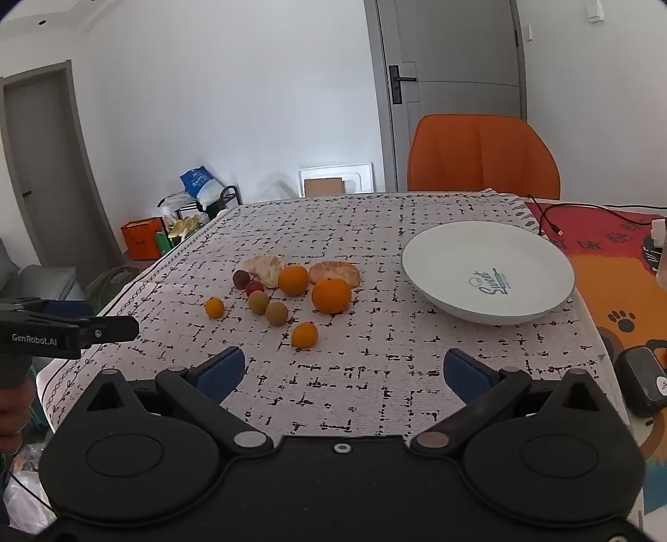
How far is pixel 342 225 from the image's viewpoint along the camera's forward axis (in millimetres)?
528

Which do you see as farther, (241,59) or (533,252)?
(241,59)

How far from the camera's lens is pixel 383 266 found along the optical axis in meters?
0.405

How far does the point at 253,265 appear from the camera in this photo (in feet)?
1.414

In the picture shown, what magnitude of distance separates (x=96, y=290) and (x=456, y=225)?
106.87 inches

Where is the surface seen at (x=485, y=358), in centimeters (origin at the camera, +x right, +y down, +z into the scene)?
(12.9, 7.5, 25.3)

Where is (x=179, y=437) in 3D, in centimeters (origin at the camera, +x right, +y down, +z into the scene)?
(-3.4, 3.4, 5.2)

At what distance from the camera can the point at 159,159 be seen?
1.980 meters

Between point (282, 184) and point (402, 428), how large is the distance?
76.09 inches

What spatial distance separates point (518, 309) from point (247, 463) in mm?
313

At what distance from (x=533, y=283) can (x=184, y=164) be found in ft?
7.602

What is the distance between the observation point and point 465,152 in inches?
31.70

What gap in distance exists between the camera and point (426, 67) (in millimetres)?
1401

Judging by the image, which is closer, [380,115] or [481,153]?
[481,153]

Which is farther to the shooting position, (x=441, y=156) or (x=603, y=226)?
(x=441, y=156)

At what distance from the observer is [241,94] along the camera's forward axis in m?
1.665

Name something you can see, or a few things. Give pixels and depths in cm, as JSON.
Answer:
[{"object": "white bowl", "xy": [438, 254], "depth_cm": 38.2}, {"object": "orange chair", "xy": [480, 156], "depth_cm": 81.5}]

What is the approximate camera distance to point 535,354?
24.2 cm
